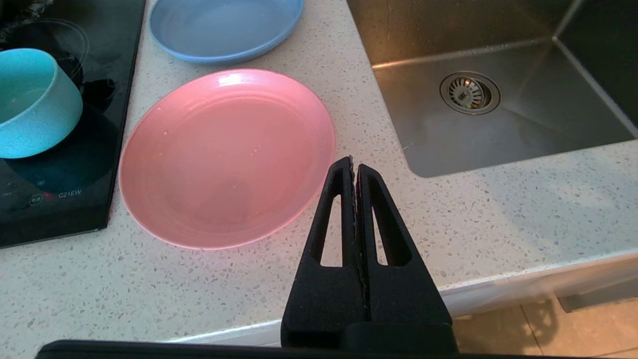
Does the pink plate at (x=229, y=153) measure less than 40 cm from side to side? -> yes
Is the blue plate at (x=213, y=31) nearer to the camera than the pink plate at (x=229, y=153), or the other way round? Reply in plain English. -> The pink plate is nearer.
